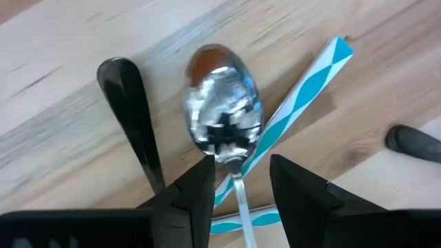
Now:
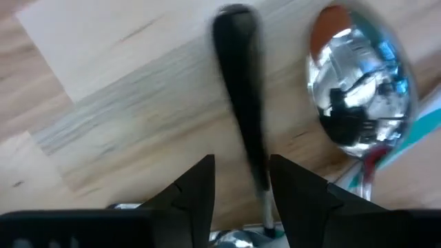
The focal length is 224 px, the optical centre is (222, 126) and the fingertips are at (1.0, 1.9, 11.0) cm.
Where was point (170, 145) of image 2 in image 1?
[79, 171]
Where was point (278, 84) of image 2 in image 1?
[166, 112]
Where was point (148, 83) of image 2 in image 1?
[54, 121]
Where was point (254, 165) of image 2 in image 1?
[158, 179]
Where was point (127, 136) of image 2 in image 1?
[39, 168]
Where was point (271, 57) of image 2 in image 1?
[158, 91]
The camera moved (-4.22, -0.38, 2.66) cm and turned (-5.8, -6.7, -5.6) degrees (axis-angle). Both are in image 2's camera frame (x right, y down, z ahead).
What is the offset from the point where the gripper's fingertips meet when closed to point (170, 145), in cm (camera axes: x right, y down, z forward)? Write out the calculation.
Match in image 1: (79, 171)
Lens distortion: small
With the camera's turn undone = (79, 171) rotated by (5.8, 6.7, 5.6) degrees = (113, 134)
Parallax in x = 113 − 170 = -57 px
Pixels from centre = 113 − 222 = -109 px
Depth = (focal length × move right − pixels from centre × move ahead) ÷ parallax = (224 × (-4.22) − (-109) × 2.66) ÷ (-57) = (-945.28 − (-289.94)) ÷ (-57) = -655.34 ÷ (-57) = 11.5 cm
Right of the camera = (x − centre x) × depth ÷ focal length = (170 − 222) × 11.5 ÷ 224 = -2.7 cm
Down from the camera = (y − centre y) × depth ÷ focal length = (145 − 126) × 11.5 ÷ 224 = 1.0 cm
From the fingertips = (right, down, depth) − fingertips = (-2.7, 1.0, 11.5) − (1.0, 1.9, 11.0) = (-3.7, -0.9, 0.5) cm
Would the fingertips close on that exact spot? maybe
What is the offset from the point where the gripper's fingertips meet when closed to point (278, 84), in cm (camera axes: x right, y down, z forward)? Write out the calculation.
Match in image 1: (166, 112)
Lens distortion: small
With the camera's turn undone = (166, 112) rotated by (5.8, 6.7, 5.6) degrees = (195, 85)
Parallax in x = 195 − 278 = -83 px
Pixels from centre = 195 − 222 = -27 px
Depth = (focal length × move right − pixels from centre × move ahead) ÷ parallax = (224 × (-4.22) − (-27) × 2.66) ÷ (-83) = (-945.28 − (-71.82)) ÷ (-83) = -873.46 ÷ (-83) = 10.5 cm
Right of the camera = (x − centre x) × depth ÷ focal length = (278 − 222) × 10.5 ÷ 224 = 2.6 cm
Down from the camera = (y − centre y) × depth ÷ focal length = (84 − 126) × 10.5 ÷ 224 = -2.0 cm
From the fingertips = (right, down, depth) − fingertips = (2.6, -2.0, 10.5) − (1.0, 1.9, 11.0) = (1.6, -3.9, -0.5) cm
Would the fingertips close on that exact spot? no
